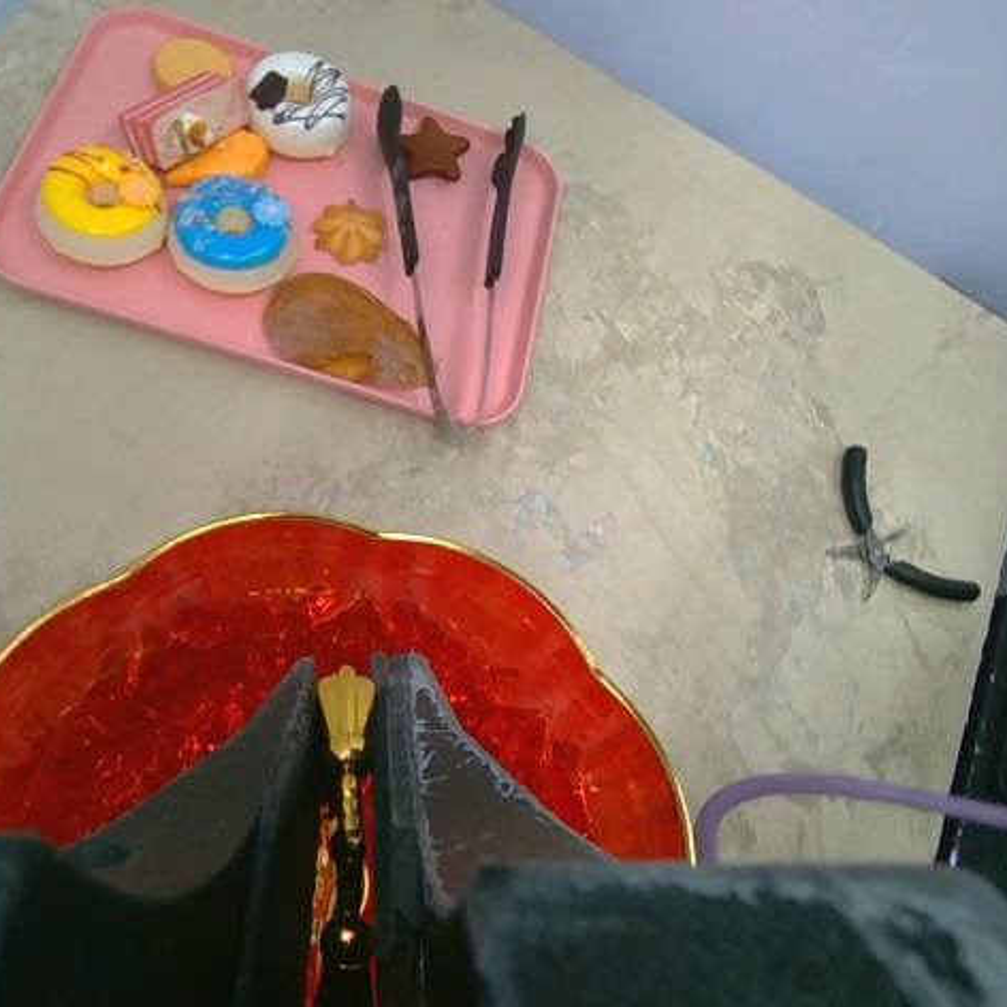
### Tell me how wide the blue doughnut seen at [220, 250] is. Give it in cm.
~6.2 cm.

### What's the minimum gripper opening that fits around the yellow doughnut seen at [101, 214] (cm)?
~6.3 cm.

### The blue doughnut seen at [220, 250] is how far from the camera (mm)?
~487 mm.

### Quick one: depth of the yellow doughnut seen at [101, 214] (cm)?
~48.0 cm.

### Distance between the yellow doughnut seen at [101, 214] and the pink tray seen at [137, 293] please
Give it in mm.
~44 mm.

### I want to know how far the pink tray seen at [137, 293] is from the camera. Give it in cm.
~49.7 cm.

